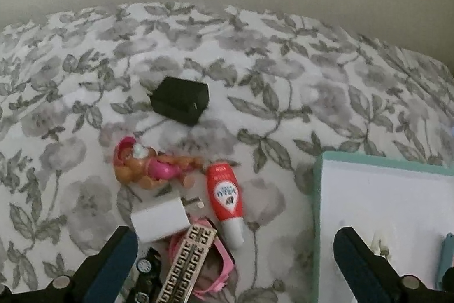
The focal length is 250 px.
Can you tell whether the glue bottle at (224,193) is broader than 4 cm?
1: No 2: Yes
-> 1: No
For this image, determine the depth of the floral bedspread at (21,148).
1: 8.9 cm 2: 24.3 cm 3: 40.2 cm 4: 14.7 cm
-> 2: 24.3 cm
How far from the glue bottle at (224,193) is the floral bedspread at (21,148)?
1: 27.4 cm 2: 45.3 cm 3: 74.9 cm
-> 1: 27.4 cm
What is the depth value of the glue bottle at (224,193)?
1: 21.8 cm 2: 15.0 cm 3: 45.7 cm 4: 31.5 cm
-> 1: 21.8 cm
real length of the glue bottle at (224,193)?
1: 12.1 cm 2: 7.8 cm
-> 2: 7.8 cm
